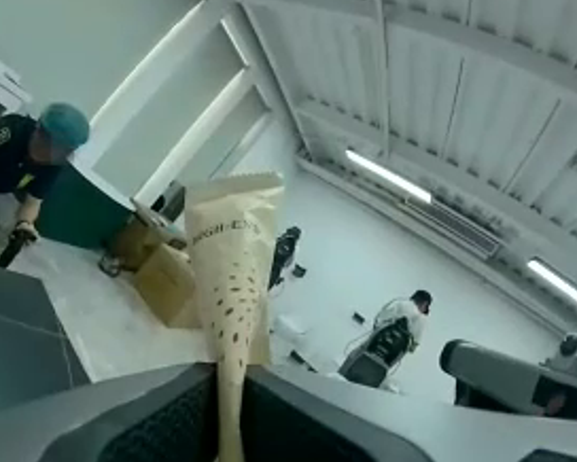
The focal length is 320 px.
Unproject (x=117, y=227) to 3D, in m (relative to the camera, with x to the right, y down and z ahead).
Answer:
(-1.599, -0.013, 2.731)

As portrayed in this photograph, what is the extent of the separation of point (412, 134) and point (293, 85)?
1.70 meters

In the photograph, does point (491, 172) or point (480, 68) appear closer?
point (480, 68)

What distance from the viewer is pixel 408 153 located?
12.279 ft

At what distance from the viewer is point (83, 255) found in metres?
2.40

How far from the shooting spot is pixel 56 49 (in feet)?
6.50

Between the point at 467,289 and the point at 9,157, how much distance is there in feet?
17.26

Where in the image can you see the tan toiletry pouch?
(232, 299)

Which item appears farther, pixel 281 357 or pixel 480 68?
pixel 281 357

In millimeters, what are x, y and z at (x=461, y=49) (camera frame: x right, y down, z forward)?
(1196, -1170, 1877)

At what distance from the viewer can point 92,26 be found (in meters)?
2.11

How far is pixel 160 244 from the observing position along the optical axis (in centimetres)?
280.6

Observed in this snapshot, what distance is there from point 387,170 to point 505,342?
2.95 metres

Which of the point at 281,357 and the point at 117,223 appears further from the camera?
the point at 281,357

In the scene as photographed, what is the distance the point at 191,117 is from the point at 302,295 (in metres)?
3.21

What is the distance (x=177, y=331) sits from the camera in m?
2.63

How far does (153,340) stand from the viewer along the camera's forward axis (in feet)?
7.25

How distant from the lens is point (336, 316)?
4953 mm
